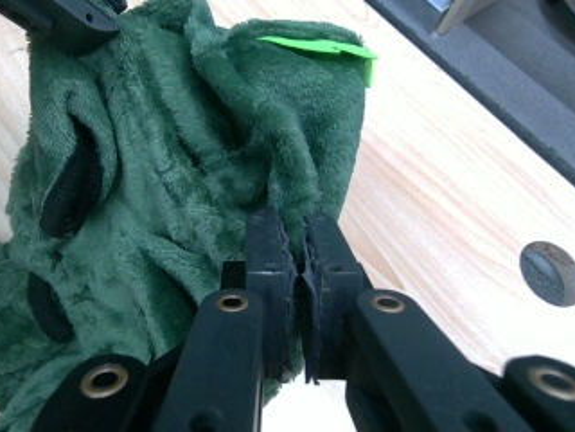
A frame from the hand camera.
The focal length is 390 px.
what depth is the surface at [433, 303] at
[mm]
272 mm

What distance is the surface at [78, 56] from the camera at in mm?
137 mm

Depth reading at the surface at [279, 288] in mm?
78 mm

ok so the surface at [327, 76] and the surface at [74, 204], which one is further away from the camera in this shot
the surface at [74, 204]

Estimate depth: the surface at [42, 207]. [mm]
132 mm

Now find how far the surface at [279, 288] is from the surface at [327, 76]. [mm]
69 mm

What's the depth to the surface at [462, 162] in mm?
328 mm

